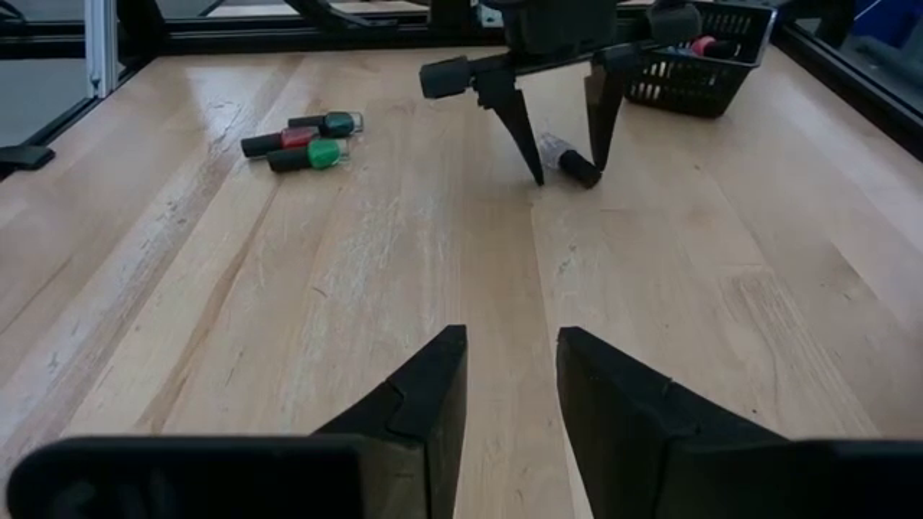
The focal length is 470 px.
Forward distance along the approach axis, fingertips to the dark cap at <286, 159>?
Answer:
around 27.1 centimeters
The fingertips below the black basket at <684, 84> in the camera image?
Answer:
yes
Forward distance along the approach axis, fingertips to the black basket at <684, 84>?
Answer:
around 32.4 centimeters
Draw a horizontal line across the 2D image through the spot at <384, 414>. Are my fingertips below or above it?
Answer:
above
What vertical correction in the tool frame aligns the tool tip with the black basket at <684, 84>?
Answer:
5.9 centimeters up
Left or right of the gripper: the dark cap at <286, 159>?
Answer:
left
